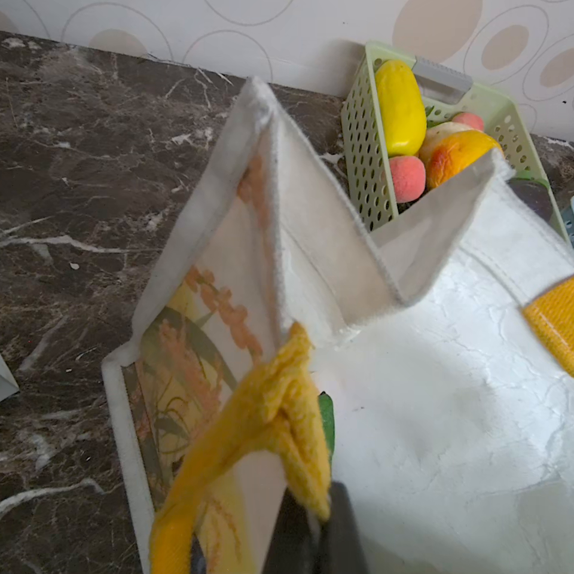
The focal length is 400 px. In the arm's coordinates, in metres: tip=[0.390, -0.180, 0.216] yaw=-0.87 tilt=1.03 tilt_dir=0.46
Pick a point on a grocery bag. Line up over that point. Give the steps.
Grocery bag: pixel (550, 510)
Spot straight below the gripper: (192, 523)
Offset right in the image ≈ 0.179 m
Offset up in the image ≈ 0.003 m
Image right, in the arm's axes = (cos(yaw), sin(yaw)) = (cos(-0.87), sin(-0.87)) = (0.645, -0.764)
Image up, in the arm's axes = (-sin(yaw), cos(yaw)) = (0.764, 0.645)
Move = offset right * image right + offset up * image up = 0.179 * (0.645, -0.764) + 0.003 * (0.764, 0.645) = (0.118, -0.135) m
New position = tip + move = (0.390, -0.180) + (0.118, -0.135) = (0.508, -0.315) m
Distance to move = sqrt(0.118^2 + (-0.135)^2) = 0.179 m
Lined up before the move (within 0.02 m)? 0.179 >= 0.02, so no
